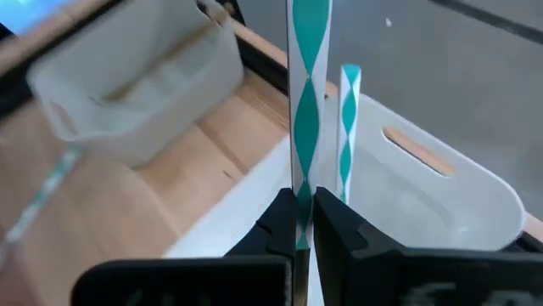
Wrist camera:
(1) Is it the utensil seen at column 303, row 110 or the spot at pixel column 145, row 116 that's closer to the camera?
Options: the utensil seen at column 303, row 110 | the spot at pixel column 145, row 116
Solution: the utensil seen at column 303, row 110
(2) quick check: the spot at pixel column 364, row 178 or the spot at pixel column 445, row 99 closer to cam?
Options: the spot at pixel column 364, row 178 | the spot at pixel column 445, row 99
Solution: the spot at pixel column 364, row 178
(3) Which is more close to camera, the spot at pixel column 69, row 211 or the spot at pixel column 153, row 257?
Options: the spot at pixel column 153, row 257 | the spot at pixel column 69, row 211
Solution: the spot at pixel column 153, row 257
